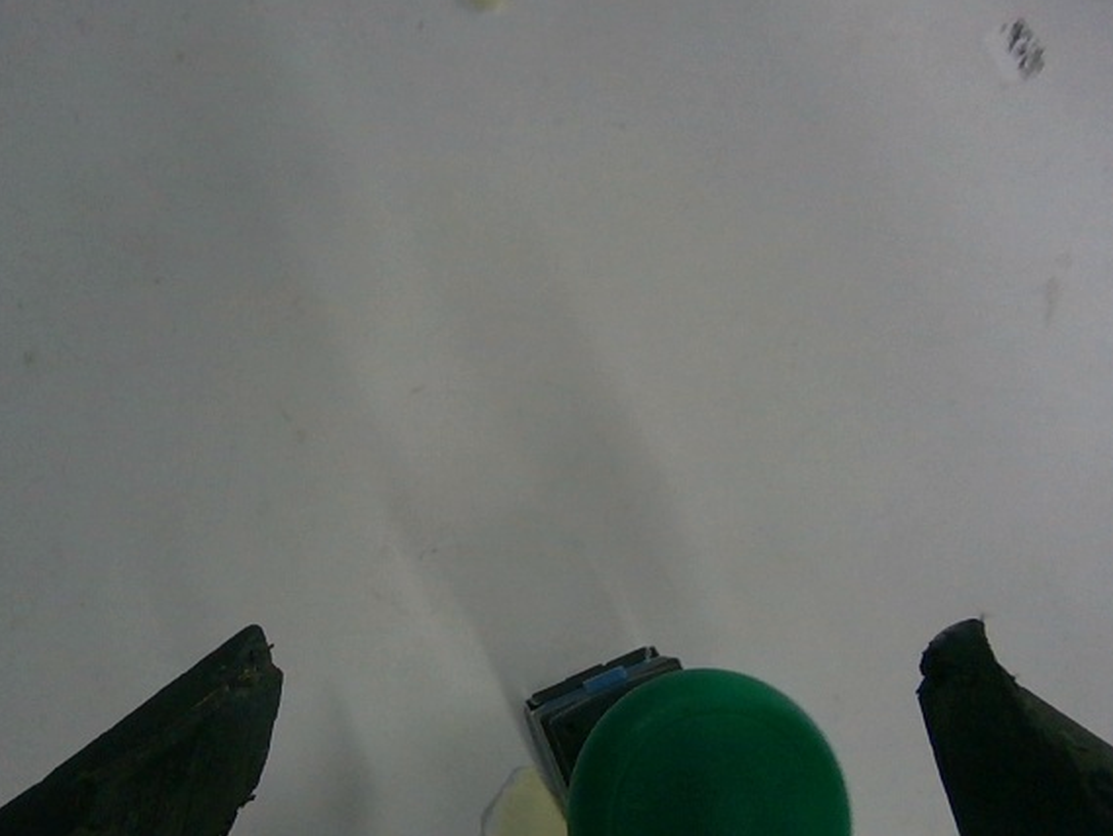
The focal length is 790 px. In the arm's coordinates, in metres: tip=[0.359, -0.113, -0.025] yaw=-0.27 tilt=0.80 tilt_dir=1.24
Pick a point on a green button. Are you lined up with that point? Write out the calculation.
Green button: at (709, 803)
Going straight down, the gripper lands at: (547, 671)
Error right in the picture ≈ 0.014 m
Error up in the picture ≈ -0.019 m
Picture right, in the arm's axes = (cos(yaw), sin(yaw)) = (cos(-0.27), sin(-0.27)) = (0.964, -0.267)
Picture up, in the arm's axes = (-sin(yaw), cos(yaw)) = (0.267, 0.964)
Move = error right × picture right + error up × picture up = 0.014 × (0.964, -0.267) + (-0.019) × (0.267, 0.964) = (0.008, -0.022) m
Goal = tip + move = (0.359, -0.113) + (0.008, -0.022) = (0.367, -0.135) m
Length of the move = √(0.008² + (-0.022)²) = 0.023 m
Lined up (within 0.02 m)? 0.023 ≥ 0.02, so no
